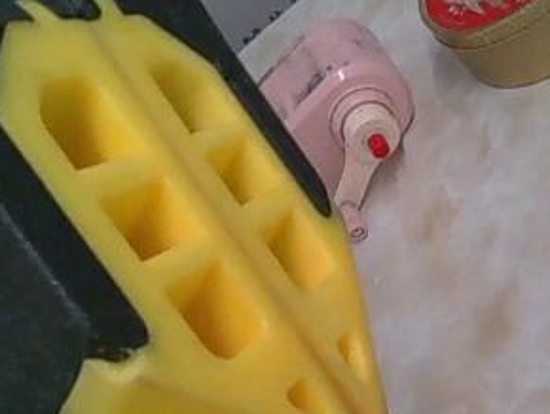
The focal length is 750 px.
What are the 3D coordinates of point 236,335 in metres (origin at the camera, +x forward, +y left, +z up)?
(0.083, 0.004, -0.014)

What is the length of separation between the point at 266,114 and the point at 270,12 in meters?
0.584

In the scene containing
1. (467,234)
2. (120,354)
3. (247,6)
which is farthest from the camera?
(247,6)

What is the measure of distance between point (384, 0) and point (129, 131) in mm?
423

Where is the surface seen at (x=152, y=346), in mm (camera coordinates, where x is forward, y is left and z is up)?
(69, 11, -13)

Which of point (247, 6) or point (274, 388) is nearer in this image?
point (274, 388)

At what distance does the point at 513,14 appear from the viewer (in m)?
0.314

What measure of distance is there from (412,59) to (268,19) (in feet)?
0.899

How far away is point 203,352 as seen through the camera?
73mm

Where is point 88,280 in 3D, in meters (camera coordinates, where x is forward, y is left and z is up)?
(0.068, 0.016, -0.007)

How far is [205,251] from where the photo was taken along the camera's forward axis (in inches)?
3.20

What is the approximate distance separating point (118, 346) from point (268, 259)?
2.7 cm

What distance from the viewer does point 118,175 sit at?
78mm

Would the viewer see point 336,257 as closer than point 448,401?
Yes

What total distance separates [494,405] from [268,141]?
20.2cm

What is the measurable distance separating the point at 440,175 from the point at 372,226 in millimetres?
44

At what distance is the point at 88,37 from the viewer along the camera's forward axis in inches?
3.34

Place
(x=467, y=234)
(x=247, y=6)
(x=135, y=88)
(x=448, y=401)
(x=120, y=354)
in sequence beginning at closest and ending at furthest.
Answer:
(x=120, y=354) → (x=135, y=88) → (x=448, y=401) → (x=467, y=234) → (x=247, y=6)

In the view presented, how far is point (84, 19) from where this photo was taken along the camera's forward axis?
8.7cm

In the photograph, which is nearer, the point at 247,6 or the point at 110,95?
the point at 110,95

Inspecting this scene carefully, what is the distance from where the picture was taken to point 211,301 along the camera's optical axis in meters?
0.083

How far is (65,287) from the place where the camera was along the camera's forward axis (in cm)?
6.6

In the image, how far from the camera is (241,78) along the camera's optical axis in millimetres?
106
